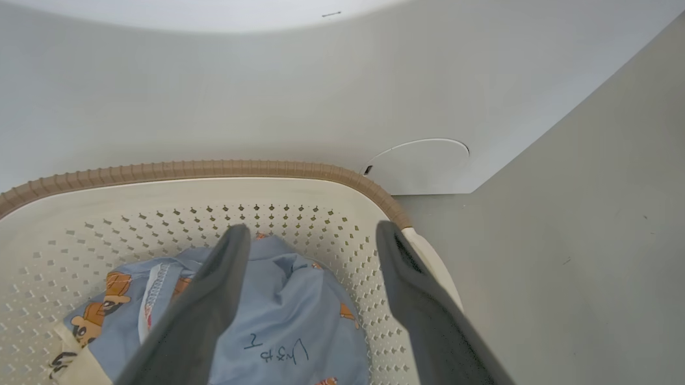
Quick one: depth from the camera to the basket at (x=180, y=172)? It's roughly 8.7 in from the lens.
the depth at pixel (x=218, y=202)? Approximately 9.6 in.
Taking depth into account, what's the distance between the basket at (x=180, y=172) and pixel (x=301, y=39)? It comes to 5.0 in.
